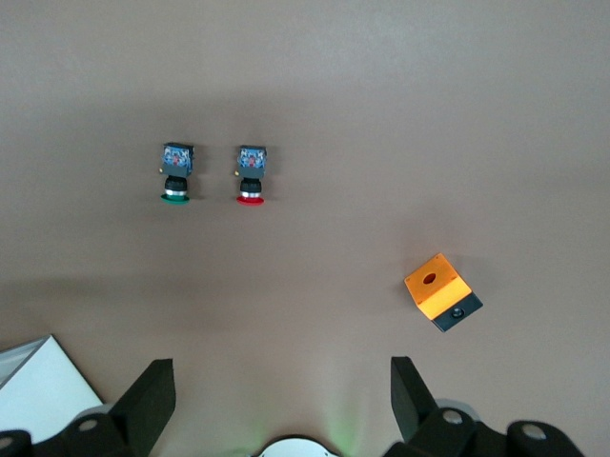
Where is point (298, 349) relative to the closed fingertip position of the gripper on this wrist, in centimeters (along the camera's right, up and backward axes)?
(-0.4, -14.8, -47.4)

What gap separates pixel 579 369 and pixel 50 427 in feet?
2.932

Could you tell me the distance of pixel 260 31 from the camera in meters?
0.447

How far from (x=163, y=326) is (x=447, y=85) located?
0.564m

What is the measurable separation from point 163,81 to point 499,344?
67.4 cm

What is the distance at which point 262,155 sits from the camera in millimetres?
483

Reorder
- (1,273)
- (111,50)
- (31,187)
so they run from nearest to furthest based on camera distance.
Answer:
(111,50) → (31,187) → (1,273)

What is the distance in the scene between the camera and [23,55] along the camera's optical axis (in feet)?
1.481

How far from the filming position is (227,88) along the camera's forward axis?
1.546 feet

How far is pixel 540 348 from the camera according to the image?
0.648 metres

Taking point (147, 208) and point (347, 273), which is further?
point (347, 273)

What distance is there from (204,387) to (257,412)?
114 mm

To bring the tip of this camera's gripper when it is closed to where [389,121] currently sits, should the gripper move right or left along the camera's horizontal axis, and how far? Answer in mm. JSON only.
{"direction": "right", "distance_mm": 120}

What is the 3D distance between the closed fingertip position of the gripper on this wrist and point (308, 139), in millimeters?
381

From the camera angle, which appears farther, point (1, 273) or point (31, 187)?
point (1, 273)

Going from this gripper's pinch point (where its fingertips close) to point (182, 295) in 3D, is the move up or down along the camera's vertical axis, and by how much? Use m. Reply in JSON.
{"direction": "down", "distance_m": 0.046}

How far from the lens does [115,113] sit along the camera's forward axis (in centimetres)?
48.0

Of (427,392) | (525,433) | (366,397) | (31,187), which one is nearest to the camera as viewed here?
(525,433)

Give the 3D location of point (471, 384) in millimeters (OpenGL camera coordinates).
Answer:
(304, -286, -678)

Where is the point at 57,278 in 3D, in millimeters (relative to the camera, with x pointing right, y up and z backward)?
(-391, -76, -573)

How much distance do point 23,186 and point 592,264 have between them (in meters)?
0.866

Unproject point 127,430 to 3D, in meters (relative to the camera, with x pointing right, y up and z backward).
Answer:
(-0.055, -0.062, -0.112)

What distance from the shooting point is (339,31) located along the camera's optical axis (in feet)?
1.470

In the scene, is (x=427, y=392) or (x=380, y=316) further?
(x=380, y=316)

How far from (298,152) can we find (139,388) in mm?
417

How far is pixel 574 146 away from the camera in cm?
50.8

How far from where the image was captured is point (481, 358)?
0.655 metres
